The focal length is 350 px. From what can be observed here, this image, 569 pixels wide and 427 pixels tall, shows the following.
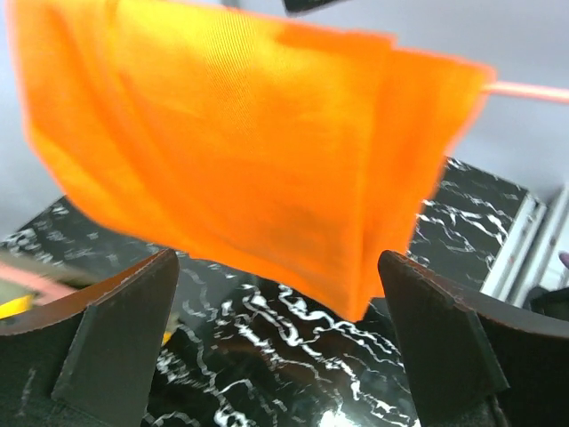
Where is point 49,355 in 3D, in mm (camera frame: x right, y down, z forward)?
(-45, 27, 66)

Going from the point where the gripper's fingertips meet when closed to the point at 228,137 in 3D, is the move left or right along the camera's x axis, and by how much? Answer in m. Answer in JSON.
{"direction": "left", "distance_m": 0.033}

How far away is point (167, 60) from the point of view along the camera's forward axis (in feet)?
0.62

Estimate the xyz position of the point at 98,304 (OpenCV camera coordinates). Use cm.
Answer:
(-4.8, 2.3, 8.8)

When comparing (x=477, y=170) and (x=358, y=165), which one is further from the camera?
(x=477, y=170)

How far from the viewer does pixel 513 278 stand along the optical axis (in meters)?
0.51

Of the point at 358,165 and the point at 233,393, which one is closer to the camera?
the point at 358,165

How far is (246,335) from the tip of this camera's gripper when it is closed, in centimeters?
37.5

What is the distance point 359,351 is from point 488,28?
1.597 feet

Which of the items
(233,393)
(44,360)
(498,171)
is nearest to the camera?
(44,360)

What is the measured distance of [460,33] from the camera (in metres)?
0.51

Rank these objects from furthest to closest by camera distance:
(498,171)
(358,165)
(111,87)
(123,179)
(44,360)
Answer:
(498,171) → (123,179) → (111,87) → (358,165) → (44,360)

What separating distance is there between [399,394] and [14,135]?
27.17 inches

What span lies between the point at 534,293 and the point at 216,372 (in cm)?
45.8

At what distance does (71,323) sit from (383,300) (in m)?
0.48

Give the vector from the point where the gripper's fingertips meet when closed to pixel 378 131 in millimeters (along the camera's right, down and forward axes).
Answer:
(49, -63, 28)

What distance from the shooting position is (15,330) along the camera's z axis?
0.223 ft

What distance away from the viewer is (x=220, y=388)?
0.45 meters

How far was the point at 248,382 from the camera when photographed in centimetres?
45.4

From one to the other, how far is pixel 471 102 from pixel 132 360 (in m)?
0.16

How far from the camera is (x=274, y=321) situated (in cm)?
49.7

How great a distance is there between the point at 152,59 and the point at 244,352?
0.40 metres

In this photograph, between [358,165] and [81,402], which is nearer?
[81,402]

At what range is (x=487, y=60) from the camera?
0.51m

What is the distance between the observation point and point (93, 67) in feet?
0.69

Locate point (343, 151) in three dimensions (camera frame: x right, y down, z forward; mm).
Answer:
(31, -35, 187)

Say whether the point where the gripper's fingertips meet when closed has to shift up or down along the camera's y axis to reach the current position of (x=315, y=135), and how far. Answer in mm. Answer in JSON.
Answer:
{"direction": "up", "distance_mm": 63}
